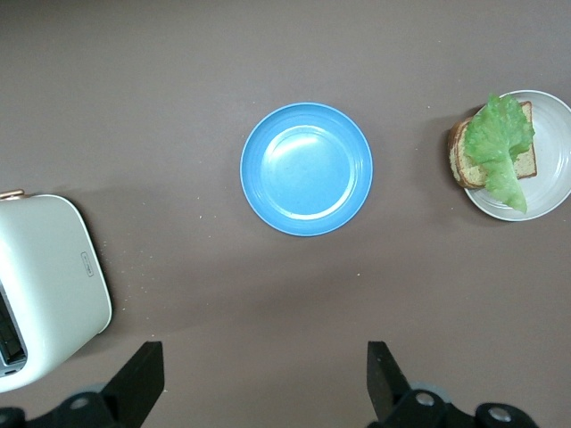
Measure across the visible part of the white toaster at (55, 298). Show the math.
Actual span ≈ 23.9 cm
Edges: (55, 195), (55, 366)
Span in pixels = 366 - 195 = 171 px
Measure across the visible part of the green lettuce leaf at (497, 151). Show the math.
Actual span ≈ 14.3 cm
Edges: (493, 196), (503, 97)
Span in pixels = sqrt((503 - 493)^2 + (196 - 97)^2) = 100 px
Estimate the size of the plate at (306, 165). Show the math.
Actual span ≈ 19.8 cm
Edges: (259, 216), (353, 122)
Span in pixels = sqrt((353 - 259)^2 + (216 - 122)^2) = 133 px
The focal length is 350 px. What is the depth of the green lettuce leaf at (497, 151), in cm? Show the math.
Distance from the camera = focal length * actual span / span in pixels = 350 * 14.3 / 100 = 50.0 cm
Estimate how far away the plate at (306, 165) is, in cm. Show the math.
Distance from the camera = focal length * actual span / span in pixels = 350 * 19.8 / 133 = 52.1 cm
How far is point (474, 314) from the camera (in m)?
0.576
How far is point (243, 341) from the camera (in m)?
0.572
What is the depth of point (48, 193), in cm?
53.3
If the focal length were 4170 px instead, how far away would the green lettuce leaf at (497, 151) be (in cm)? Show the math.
Distance from the camera = focal length * actual span / span in pixels = 4170 * 14.3 / 100 = 596.3 cm
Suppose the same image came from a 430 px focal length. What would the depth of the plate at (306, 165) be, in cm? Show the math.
Distance from the camera = focal length * actual span / span in pixels = 430 * 19.8 / 133 = 64.0 cm
